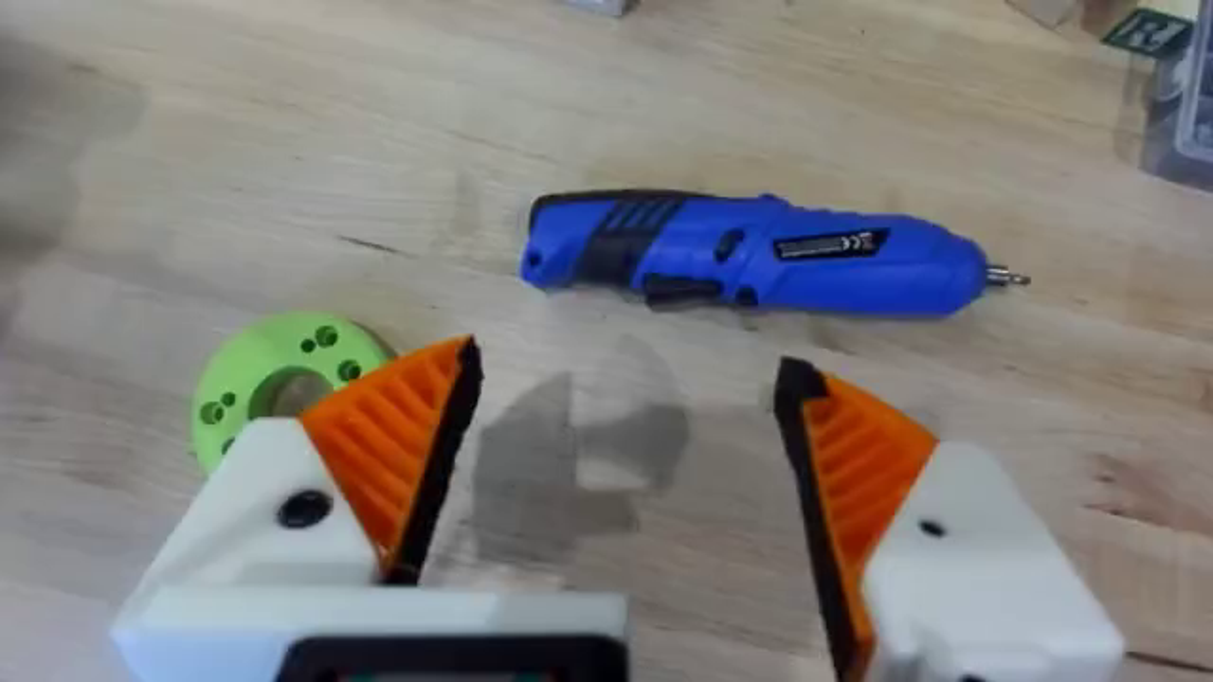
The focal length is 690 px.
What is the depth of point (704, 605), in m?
0.305
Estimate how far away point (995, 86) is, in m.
0.356
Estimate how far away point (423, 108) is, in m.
0.349
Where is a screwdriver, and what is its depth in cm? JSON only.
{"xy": [760, 251], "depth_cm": 29.1}
